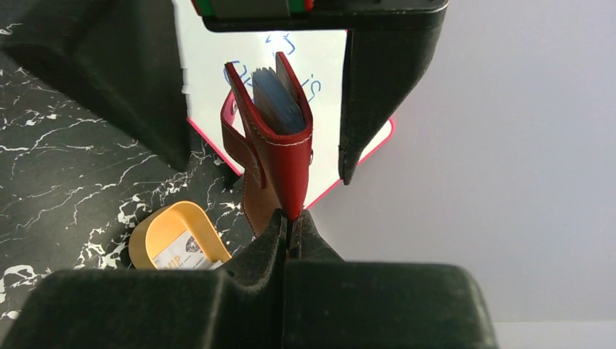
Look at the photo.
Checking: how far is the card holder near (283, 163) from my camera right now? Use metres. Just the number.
0.113
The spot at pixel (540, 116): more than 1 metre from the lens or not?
nope
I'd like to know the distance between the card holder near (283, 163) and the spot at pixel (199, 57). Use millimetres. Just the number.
404
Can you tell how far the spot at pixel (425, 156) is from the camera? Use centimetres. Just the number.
64.0
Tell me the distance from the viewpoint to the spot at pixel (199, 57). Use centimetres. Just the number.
45.0
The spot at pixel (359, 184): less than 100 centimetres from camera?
yep
